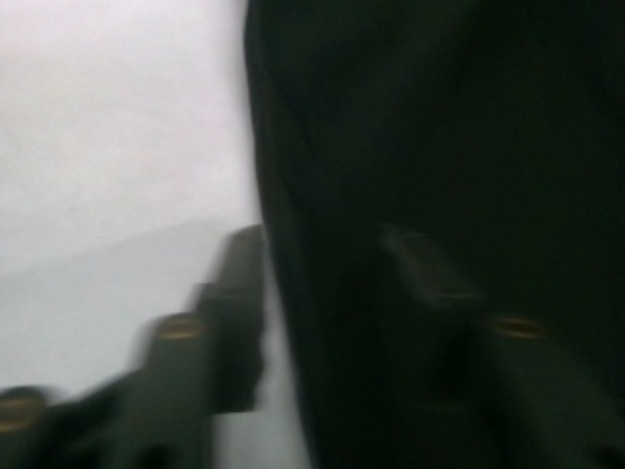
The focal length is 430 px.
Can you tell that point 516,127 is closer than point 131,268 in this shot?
No

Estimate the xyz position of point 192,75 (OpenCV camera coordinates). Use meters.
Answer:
(-0.037, -0.049, 0.128)

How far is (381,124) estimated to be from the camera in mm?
127

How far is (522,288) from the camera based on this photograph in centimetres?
12.7

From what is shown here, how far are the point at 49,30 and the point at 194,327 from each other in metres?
0.108

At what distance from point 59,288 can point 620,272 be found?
17.1 centimetres

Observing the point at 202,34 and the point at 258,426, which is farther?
the point at 202,34

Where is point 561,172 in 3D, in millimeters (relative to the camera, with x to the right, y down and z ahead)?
(88, -22, 155)

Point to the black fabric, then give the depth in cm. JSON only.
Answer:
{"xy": [495, 147], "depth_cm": 14.6}

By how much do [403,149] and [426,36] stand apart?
0.050 m

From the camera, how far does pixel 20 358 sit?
0.094 m

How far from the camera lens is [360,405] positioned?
3.68 inches

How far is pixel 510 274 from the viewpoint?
0.417 feet

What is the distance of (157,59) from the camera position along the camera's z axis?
126 millimetres

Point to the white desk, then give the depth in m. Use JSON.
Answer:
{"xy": [43, 176], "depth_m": 0.106}

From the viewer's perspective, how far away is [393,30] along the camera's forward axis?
0.145m

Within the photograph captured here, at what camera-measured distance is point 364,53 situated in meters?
0.135
